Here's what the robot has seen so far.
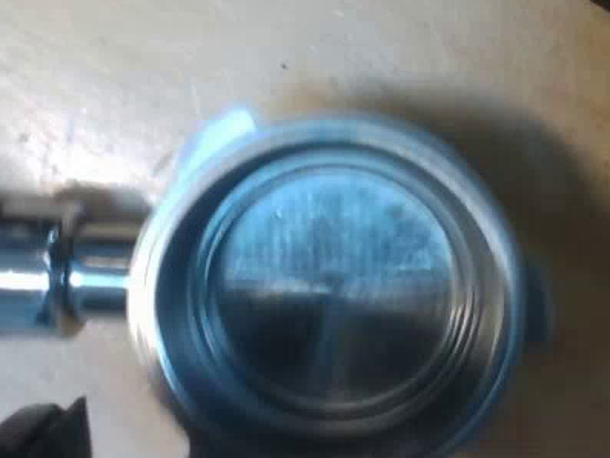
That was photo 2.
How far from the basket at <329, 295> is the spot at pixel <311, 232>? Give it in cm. roughly 1.1 cm
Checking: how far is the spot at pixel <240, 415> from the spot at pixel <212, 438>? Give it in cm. roughly 0.6 cm
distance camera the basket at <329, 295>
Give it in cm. roughly 15.4 cm
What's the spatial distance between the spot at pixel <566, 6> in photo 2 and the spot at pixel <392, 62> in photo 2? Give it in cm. roughly 3.2 cm
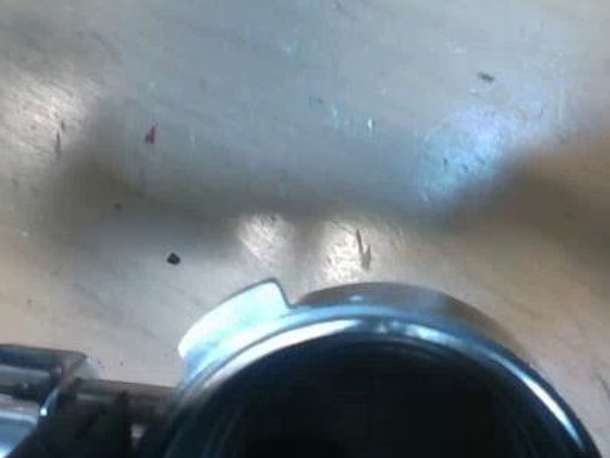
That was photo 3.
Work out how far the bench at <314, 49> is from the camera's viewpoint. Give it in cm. roughly 25.3 cm
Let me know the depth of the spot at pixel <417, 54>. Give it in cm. roughly 24.4 cm
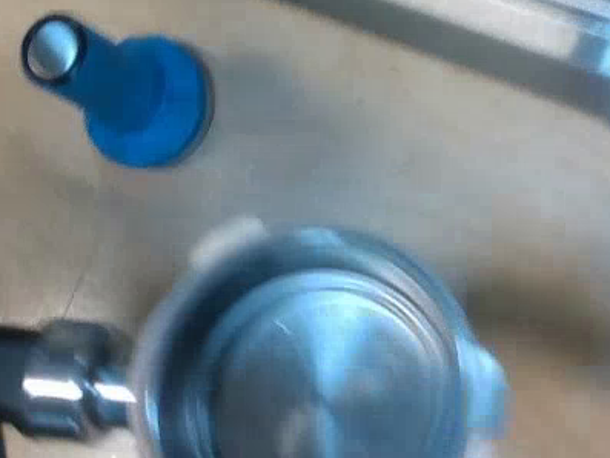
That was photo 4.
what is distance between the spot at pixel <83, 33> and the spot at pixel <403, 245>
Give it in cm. roughly 12.9 cm
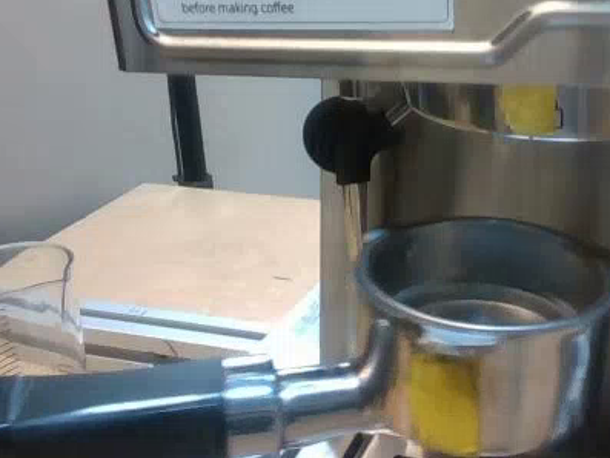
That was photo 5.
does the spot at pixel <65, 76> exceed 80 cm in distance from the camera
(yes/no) yes
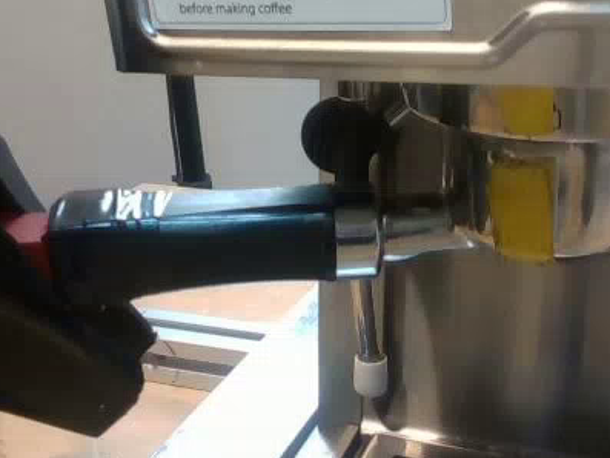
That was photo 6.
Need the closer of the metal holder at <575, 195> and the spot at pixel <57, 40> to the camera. the metal holder at <575, 195>
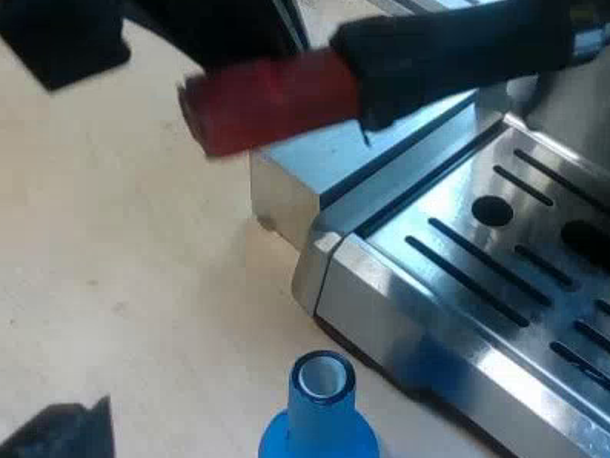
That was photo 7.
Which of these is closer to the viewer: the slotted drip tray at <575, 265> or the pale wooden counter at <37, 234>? the slotted drip tray
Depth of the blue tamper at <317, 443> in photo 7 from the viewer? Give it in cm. roughly 36.1 cm
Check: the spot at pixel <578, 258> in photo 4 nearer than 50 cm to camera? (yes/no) yes
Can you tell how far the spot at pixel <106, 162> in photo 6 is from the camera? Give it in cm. roughly 135.2 cm
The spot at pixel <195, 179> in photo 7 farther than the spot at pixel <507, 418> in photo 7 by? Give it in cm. roughly 14.8 cm
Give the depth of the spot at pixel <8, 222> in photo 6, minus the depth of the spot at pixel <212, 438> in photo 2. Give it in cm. 9.9 cm
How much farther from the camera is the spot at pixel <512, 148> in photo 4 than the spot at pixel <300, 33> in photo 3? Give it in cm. 7.2 cm
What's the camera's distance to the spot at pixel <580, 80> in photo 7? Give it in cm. roughly 42.8 cm
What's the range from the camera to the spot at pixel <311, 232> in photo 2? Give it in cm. roughly 15.2 cm
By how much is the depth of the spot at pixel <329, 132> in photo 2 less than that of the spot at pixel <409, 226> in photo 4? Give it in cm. 19.2 cm
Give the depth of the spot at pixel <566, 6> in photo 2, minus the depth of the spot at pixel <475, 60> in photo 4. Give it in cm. -14.6 cm
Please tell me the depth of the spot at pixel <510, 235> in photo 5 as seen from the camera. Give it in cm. roughly 25.6 cm
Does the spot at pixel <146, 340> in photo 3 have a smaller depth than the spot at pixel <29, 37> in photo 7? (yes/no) no
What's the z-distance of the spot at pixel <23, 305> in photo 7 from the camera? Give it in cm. roughly 45.8 cm
